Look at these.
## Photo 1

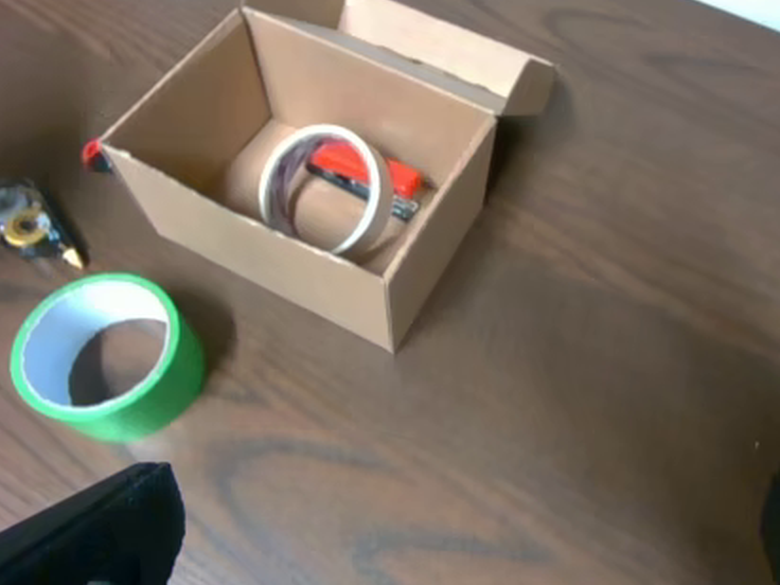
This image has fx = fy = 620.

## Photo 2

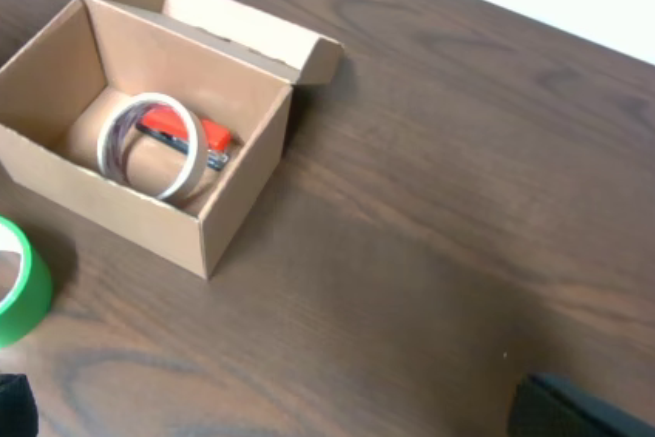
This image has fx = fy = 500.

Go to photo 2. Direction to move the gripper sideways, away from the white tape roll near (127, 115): right.
